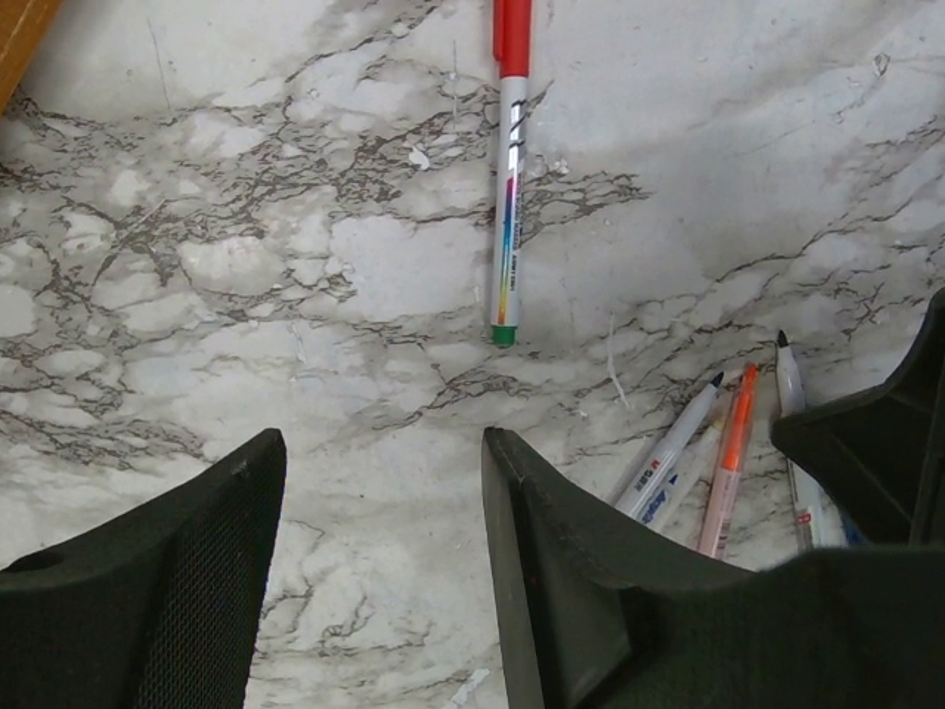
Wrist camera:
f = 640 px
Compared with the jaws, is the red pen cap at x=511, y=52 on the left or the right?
right
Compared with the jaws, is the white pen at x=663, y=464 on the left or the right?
right
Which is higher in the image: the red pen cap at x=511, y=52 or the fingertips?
the red pen cap at x=511, y=52
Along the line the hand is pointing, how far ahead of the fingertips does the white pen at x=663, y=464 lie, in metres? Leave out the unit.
0.055
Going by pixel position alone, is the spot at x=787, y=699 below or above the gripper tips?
below
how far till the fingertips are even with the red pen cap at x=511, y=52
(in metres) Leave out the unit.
0.154
